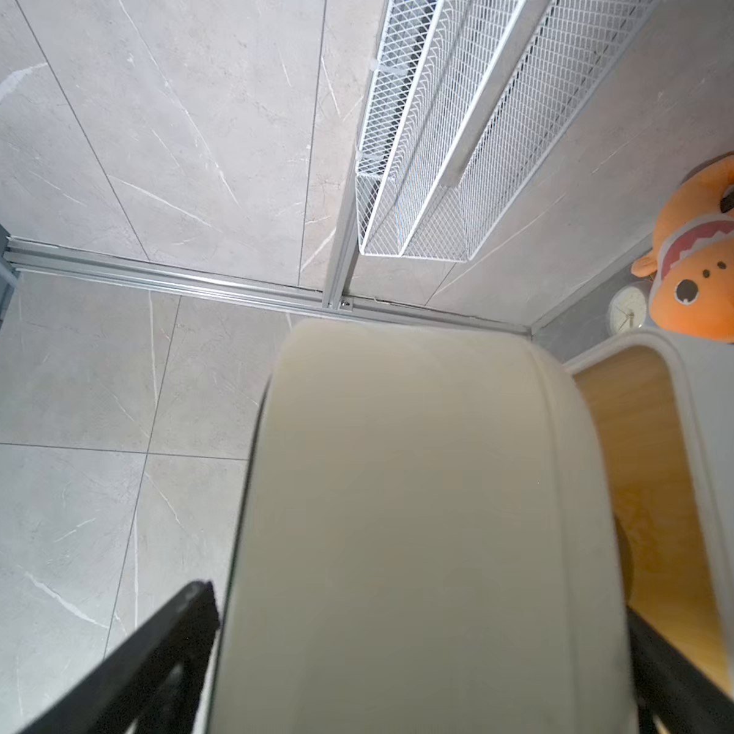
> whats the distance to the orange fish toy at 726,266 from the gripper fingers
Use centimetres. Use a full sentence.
The gap between the jaw tips and the orange fish toy at 726,266 is about 43.6 centimetres.
